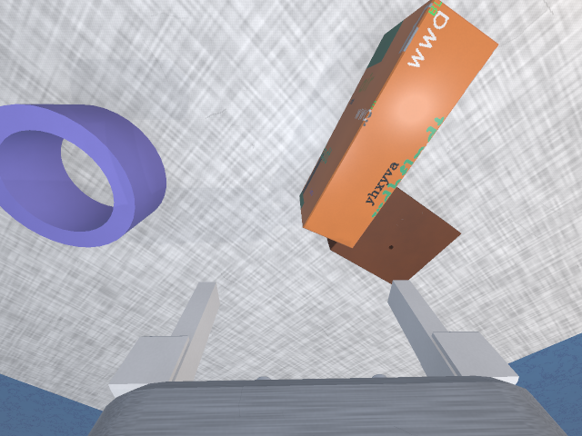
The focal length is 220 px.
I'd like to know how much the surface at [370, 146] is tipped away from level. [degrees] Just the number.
0
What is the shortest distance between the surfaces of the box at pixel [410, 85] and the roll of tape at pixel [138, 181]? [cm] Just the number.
12.5
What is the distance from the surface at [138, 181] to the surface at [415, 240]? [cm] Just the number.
24.0
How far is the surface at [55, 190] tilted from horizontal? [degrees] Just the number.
90
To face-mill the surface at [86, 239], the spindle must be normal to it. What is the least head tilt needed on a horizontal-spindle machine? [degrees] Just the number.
90
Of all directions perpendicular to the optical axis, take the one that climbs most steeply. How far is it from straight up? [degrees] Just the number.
63
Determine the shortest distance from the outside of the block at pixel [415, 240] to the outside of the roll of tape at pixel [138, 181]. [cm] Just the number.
16.5
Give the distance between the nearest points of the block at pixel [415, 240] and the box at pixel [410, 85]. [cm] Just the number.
0.8
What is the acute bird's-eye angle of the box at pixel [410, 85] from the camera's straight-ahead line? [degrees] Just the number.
26
